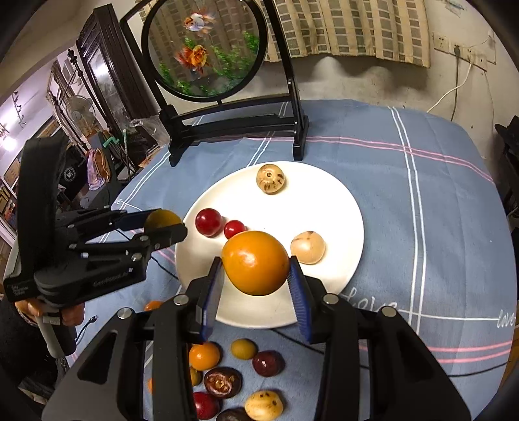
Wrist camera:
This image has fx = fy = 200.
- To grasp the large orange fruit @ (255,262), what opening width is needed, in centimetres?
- About 3.5 cm.
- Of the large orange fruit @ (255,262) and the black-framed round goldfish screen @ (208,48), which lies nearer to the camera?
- The large orange fruit.
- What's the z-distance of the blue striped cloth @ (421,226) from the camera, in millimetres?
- About 200 mm.
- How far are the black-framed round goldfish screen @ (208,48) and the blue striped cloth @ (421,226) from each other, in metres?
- About 0.479 m.
